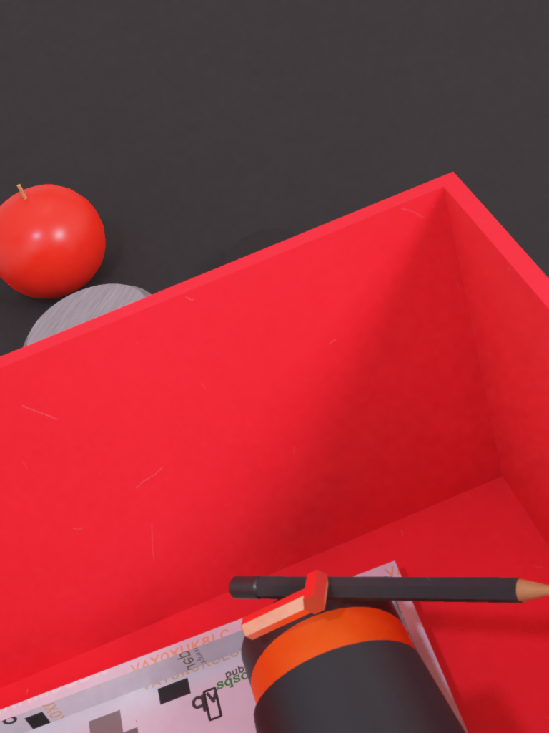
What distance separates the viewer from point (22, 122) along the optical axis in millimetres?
955

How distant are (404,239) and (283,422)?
94mm

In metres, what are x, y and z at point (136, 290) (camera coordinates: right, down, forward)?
(-0.063, -0.035, 0.505)

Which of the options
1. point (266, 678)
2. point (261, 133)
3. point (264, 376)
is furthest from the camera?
point (261, 133)

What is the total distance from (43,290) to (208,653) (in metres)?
0.31

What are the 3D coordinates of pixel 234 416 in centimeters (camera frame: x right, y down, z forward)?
(-1.6, 2.0, 45.3)

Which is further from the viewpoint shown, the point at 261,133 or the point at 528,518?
the point at 261,133

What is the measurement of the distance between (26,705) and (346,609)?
0.16m

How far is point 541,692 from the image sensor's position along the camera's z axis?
437 mm

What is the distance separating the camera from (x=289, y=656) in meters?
0.40

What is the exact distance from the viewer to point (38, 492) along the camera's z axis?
17.64 inches

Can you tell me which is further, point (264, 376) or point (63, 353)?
point (264, 376)

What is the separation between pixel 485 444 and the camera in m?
0.51

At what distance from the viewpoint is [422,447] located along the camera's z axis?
49.6 cm

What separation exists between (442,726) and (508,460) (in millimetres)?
210

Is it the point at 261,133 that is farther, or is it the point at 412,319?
the point at 261,133

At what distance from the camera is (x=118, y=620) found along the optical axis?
50.7cm

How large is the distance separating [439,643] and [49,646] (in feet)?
0.58

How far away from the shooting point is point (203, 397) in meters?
0.44

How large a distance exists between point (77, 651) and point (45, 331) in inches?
5.87

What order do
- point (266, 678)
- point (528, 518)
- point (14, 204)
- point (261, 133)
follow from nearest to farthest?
1. point (266, 678)
2. point (528, 518)
3. point (14, 204)
4. point (261, 133)

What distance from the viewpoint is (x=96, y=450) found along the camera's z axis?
17.46 inches

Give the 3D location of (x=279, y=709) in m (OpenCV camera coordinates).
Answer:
(0.002, 0.097, 0.313)
